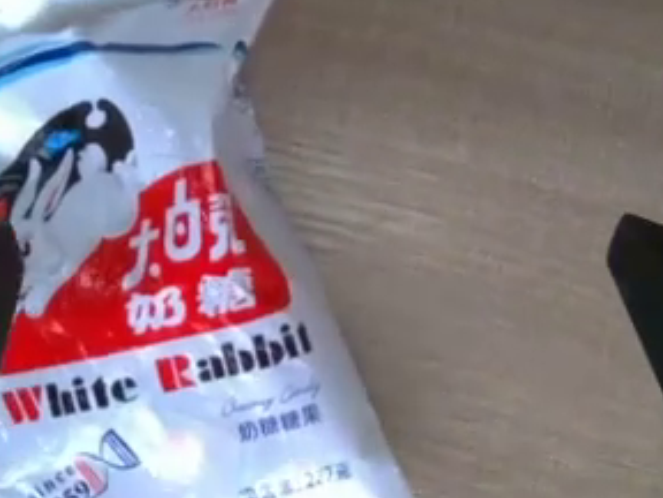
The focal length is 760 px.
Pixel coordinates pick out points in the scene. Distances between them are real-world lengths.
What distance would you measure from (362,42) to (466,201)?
6.3 cm

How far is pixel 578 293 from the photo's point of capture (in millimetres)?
256

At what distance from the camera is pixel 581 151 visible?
261 millimetres

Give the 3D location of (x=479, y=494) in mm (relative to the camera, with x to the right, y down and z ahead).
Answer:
(46, 77, 240)

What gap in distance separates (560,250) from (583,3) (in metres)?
0.08

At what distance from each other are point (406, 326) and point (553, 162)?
7.3 centimetres

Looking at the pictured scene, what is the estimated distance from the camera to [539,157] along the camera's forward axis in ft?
0.85

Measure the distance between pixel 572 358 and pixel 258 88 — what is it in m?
0.14

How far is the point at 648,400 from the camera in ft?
0.84

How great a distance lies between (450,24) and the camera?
0.26 metres

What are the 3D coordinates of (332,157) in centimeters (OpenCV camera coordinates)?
(0.0, -3.0, 25.5)

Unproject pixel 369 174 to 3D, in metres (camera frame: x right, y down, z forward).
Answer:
(0.012, -0.025, 0.256)

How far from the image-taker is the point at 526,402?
0.25 m

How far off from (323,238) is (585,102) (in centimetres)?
9.8

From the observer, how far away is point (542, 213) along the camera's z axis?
0.26 meters

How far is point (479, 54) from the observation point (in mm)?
262

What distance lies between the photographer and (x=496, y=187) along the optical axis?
0.26 meters
